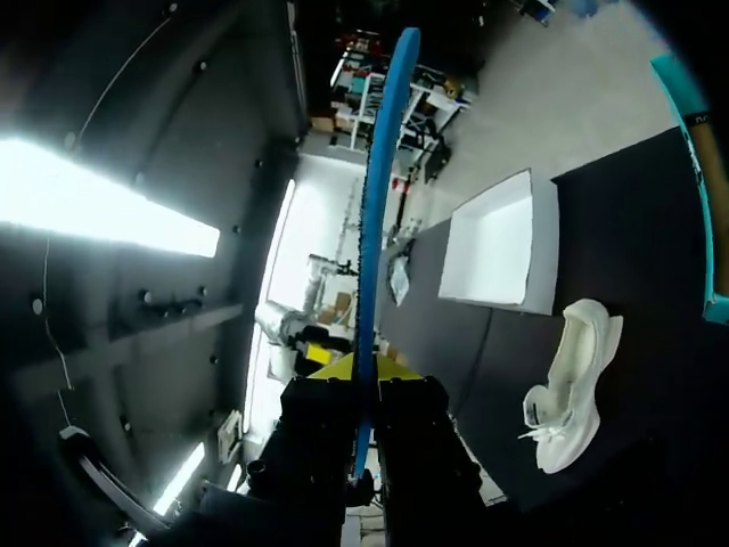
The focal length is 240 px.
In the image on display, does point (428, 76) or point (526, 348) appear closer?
point (526, 348)

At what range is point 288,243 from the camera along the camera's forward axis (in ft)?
15.757

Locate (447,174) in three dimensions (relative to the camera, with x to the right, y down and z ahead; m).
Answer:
(1.134, -1.334, 3.117)

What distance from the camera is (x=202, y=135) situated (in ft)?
7.394

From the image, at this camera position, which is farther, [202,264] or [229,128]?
[202,264]

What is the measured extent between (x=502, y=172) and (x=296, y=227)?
13.253 ft

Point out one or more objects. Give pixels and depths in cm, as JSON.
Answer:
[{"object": "blue insole", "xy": [382, 171], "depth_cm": 7.1}]

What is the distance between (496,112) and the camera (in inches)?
74.97

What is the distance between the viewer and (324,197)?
15.907 ft

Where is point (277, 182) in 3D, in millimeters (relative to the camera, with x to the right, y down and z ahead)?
(-1930, -1850, 4720)

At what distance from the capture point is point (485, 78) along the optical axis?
2084 millimetres

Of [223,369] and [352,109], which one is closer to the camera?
[352,109]

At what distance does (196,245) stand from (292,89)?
129.65 inches

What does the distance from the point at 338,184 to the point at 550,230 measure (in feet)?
16.050

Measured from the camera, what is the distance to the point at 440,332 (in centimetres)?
85.7

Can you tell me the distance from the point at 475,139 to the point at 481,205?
7.793ft

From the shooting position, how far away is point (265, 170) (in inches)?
183.08

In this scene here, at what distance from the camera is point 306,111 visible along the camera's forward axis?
3997 mm
